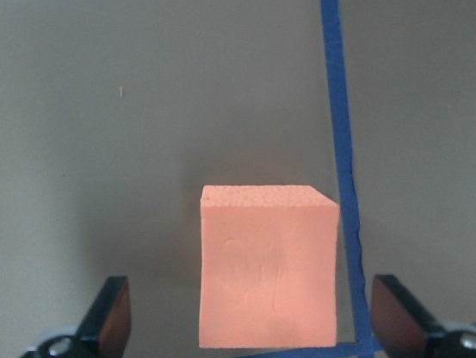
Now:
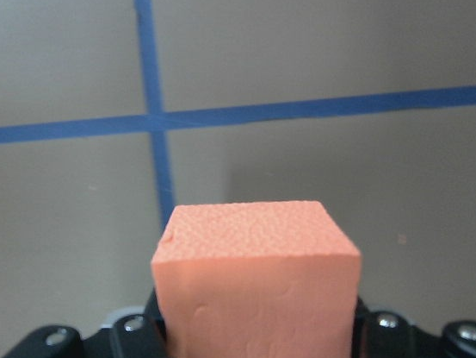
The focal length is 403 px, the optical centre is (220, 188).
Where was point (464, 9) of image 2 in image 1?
out of view
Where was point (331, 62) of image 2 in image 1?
out of view
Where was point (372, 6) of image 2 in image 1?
out of view
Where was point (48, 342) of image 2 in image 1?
on the gripper
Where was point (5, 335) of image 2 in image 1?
out of view
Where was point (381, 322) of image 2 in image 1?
on the gripper
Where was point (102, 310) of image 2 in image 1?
out of view
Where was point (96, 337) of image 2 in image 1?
on the gripper
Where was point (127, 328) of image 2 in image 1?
on the gripper
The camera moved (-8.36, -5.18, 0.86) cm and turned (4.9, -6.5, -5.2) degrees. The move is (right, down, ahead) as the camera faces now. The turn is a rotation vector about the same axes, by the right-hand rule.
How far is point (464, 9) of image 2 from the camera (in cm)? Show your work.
Same point in image 1: out of view, so can't triangulate
Depth by eye ≈ 20.3 cm
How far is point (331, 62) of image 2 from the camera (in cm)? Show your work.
Same point in image 1: out of view, so can't triangulate
Depth by eye ≈ 21.3 cm
